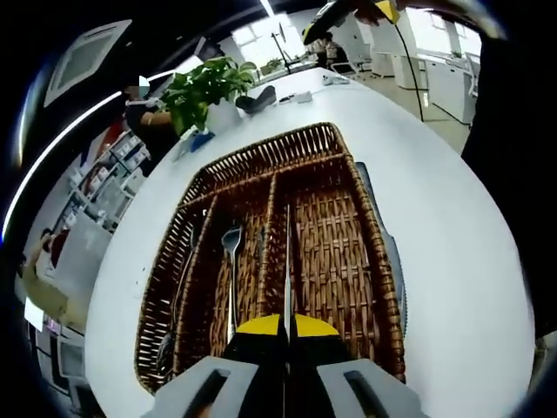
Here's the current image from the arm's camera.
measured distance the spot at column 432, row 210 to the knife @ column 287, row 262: 16.3 cm
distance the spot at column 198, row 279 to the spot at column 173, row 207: 29.4 cm
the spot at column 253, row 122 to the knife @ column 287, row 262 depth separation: 36.2 cm
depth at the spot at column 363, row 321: 12.0 cm
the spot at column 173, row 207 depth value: 37.5 cm
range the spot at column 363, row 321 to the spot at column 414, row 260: 7.1 cm
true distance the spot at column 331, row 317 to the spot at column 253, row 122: 59.0 cm
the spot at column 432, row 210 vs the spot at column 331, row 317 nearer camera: the spot at column 331, row 317
